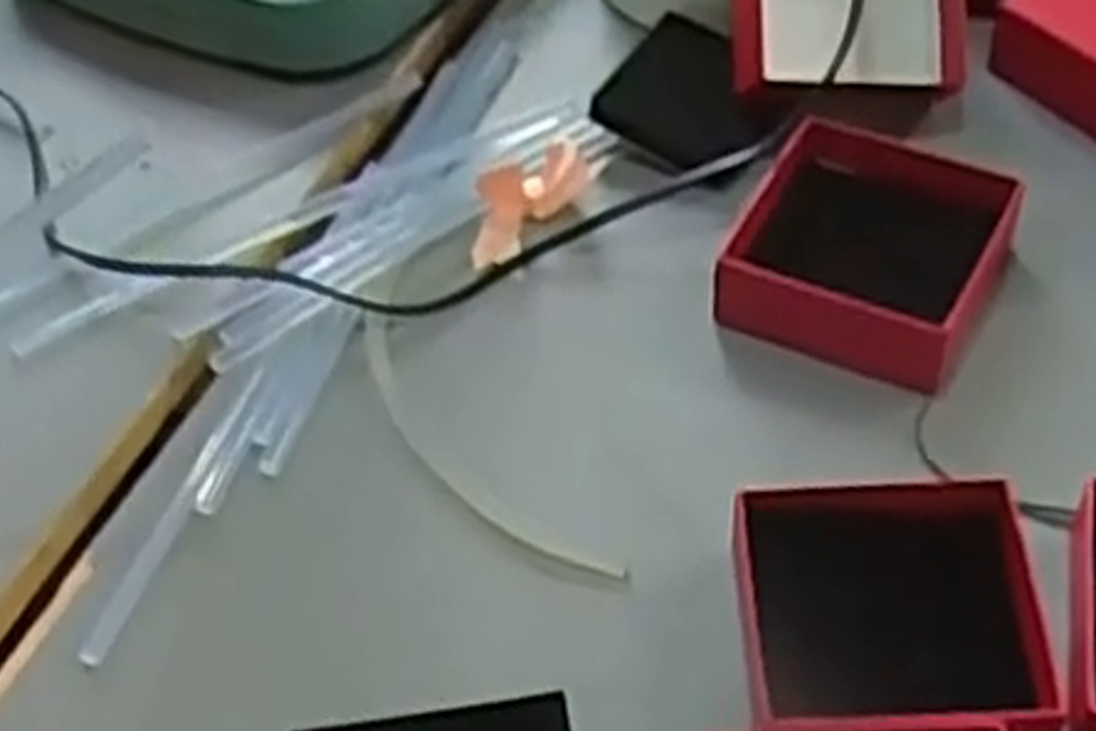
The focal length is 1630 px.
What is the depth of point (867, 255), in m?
0.590
